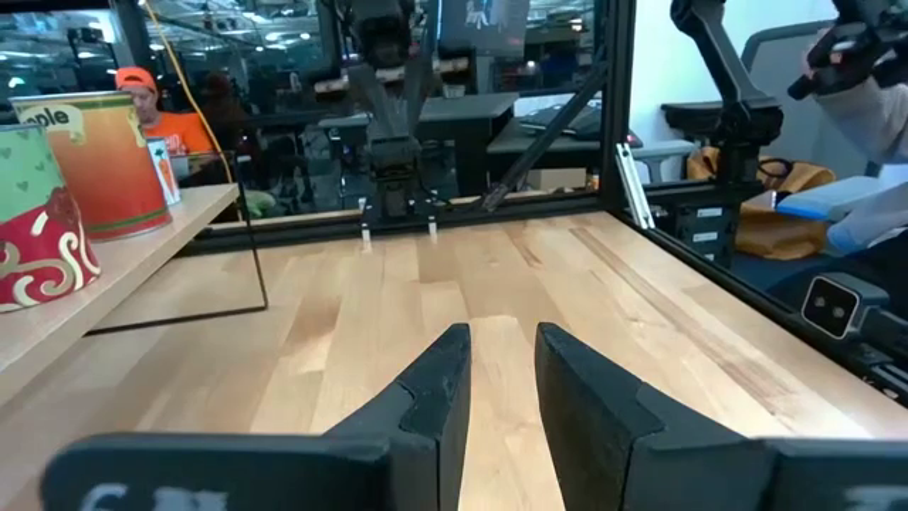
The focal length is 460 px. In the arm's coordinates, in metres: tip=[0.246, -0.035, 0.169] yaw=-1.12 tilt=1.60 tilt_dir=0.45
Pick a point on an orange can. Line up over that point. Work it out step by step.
Orange can: pixel (90, 121)
Where the gripper would land: below the image
Error right in the image ≈ -0.253 m
Error up in the image ≈ 0.215 m
Image right, in the arm's axes = (cos(yaw), sin(yaw)) = (cos(-1.12), sin(-1.12)) = (0.436, -0.900)
Image up, in the arm's axes = (-sin(yaw), cos(yaw)) = (0.900, 0.436)
Move = error right × image right + error up × image up = -0.253 × (0.436, -0.900) + 0.215 × (0.900, 0.436) = (0.083, 0.321) m
Target = tip + move = (0.246, -0.035) + (0.083, 0.321) = (0.329, 0.286) m
Length of the move = √(0.083² + 0.321²) = 0.332 m
Lined up already (within 0.02 m)? 0.332 ≥ 0.02, so no
